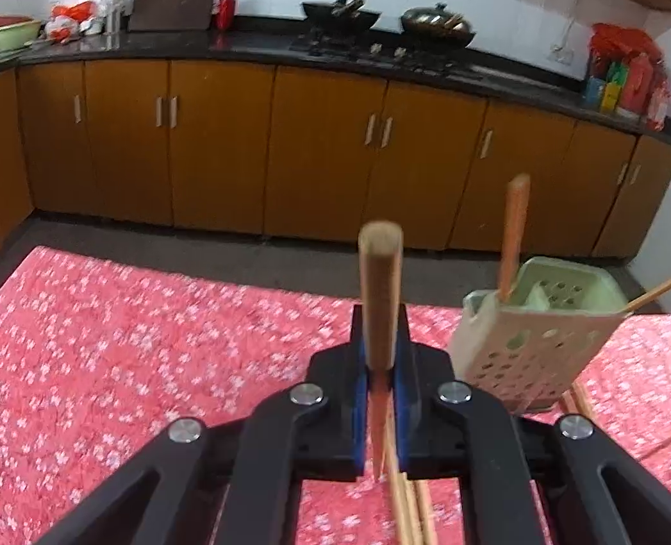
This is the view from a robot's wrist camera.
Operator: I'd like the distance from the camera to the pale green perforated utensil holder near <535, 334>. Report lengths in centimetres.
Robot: Approx. 26.2 cm
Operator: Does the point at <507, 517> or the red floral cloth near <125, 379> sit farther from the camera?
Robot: The red floral cloth near <125, 379>
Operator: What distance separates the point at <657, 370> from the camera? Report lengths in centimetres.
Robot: Approx. 38.0 cm
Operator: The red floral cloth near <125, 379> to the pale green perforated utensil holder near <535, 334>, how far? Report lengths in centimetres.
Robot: Approx. 34.4 cm
